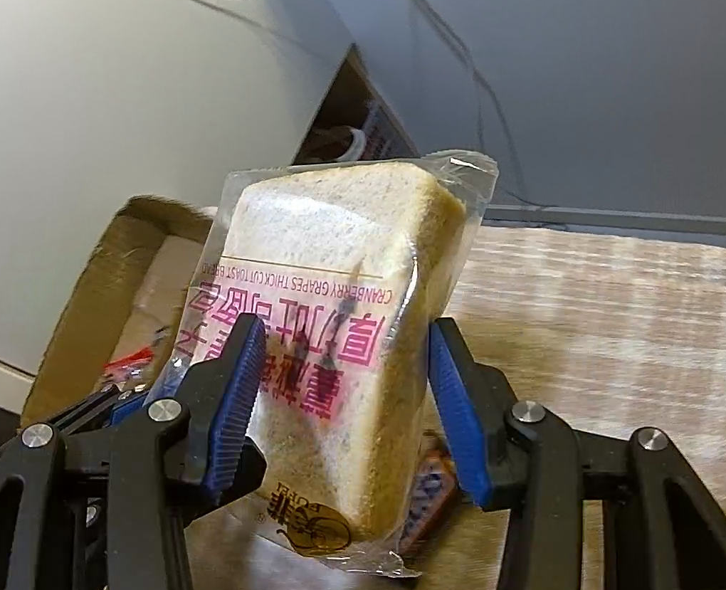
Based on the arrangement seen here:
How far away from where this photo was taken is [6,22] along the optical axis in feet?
0.771

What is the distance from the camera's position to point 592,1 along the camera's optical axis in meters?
0.390

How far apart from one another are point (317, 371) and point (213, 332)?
0.045m

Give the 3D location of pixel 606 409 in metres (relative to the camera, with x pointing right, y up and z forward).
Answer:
(0.107, -0.055, 0.169)

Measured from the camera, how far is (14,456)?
0.190 feet

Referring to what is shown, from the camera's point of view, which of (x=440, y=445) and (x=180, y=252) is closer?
(x=440, y=445)

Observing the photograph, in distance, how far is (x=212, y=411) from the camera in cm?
8.0

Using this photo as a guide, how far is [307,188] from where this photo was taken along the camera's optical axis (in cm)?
13.3

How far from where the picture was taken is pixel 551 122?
2.046 feet

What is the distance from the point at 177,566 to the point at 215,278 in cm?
11.0

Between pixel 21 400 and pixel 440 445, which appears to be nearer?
pixel 440 445

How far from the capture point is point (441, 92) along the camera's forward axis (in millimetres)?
666

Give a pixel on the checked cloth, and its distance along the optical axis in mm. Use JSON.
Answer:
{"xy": [693, 373], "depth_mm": 152}

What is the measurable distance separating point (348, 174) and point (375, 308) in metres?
0.043

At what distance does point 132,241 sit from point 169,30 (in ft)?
0.771

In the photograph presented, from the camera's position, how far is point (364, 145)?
720mm

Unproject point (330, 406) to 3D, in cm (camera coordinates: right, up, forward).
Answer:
(-0.8, -2.9, 11.0)

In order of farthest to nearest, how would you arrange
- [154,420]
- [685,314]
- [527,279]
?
[527,279], [685,314], [154,420]
